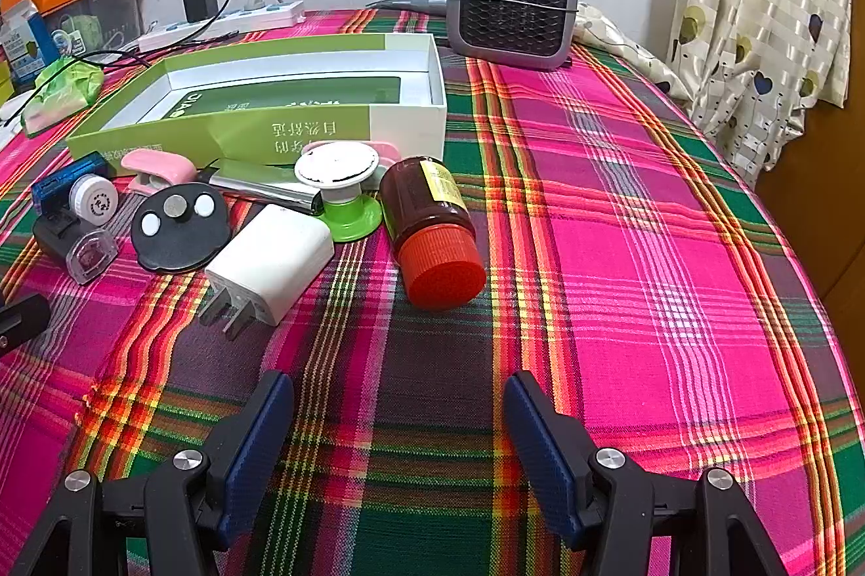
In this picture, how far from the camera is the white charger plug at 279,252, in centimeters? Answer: It's roughly 13.8 cm from the lens.
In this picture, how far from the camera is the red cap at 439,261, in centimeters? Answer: It's roughly 12.5 cm from the lens.
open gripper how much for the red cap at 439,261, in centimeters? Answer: 2.5 cm
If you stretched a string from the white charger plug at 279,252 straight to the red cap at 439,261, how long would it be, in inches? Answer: Best guess: 2.2 in.
